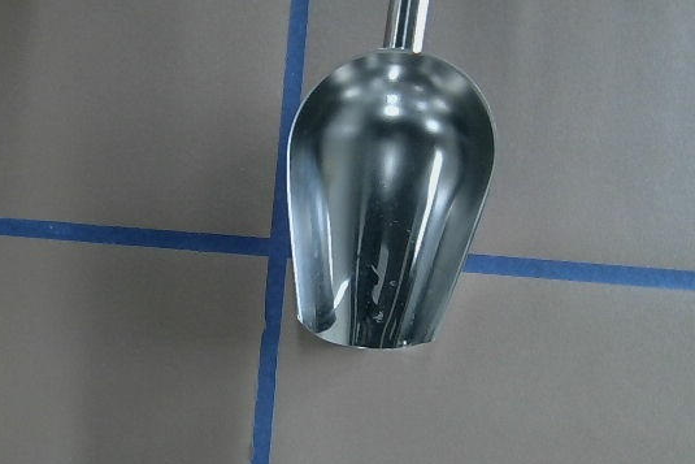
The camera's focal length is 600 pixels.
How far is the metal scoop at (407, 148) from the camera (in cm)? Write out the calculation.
Physical size ≈ 9.5 cm
Edges: (289, 145), (494, 151)
Size in pixels = sqrt((494 - 289)^2 + (151 - 145)^2) = 205 px
Distance = focal length * physical size / size in pixels = 600 * 9.5 / 205 = 27.8 cm
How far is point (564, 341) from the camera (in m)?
0.317
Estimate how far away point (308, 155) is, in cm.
28.8
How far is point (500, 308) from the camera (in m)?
0.319
